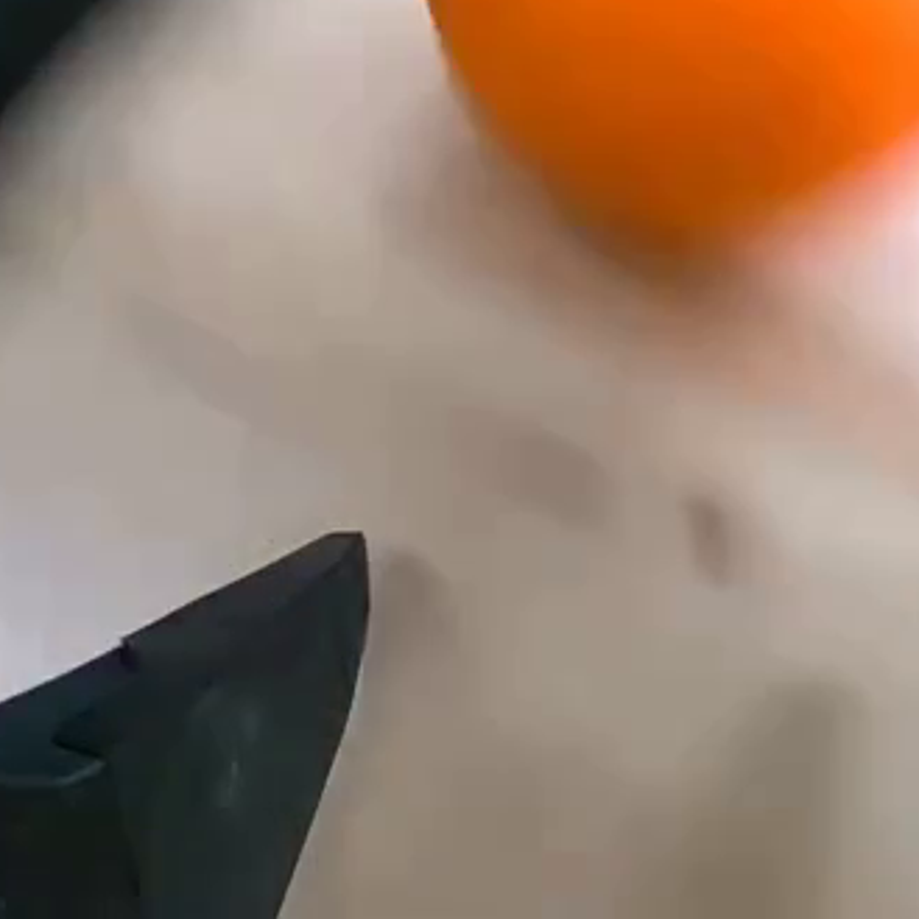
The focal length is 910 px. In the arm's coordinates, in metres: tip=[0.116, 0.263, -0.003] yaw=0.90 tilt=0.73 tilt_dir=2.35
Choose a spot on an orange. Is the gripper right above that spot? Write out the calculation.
Orange: pixel (663, 54)
Spot straight below the gripper: (662, 596)
Error right in the picture ≈ -0.006 m
Error up in the picture ≈ 0.049 m
Picture right, in the arm's axes = (cos(yaw), sin(yaw)) = (cos(0.90), sin(0.90)) = (0.622, 0.783)
Picture up, in the arm's axes = (-sin(yaw), cos(yaw)) = (-0.783, 0.622)
Move = error right × picture right + error up × picture up = -0.006 × (0.622, 0.783) + 0.049 × (-0.783, 0.622) = (-0.042, 0.026) m
Goal = tip + move = (0.116, 0.263) + (-0.042, 0.026) = (0.074, 0.289) m
Length of the move = √((-0.042)² + 0.026²) = 0.049 m
Lined up (within 0.02 m)? 0.049 ≥ 0.02, so no
